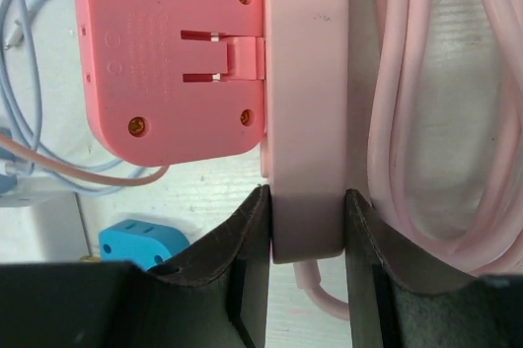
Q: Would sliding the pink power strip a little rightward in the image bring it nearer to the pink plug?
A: no
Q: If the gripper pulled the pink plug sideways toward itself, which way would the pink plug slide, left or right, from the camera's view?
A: right
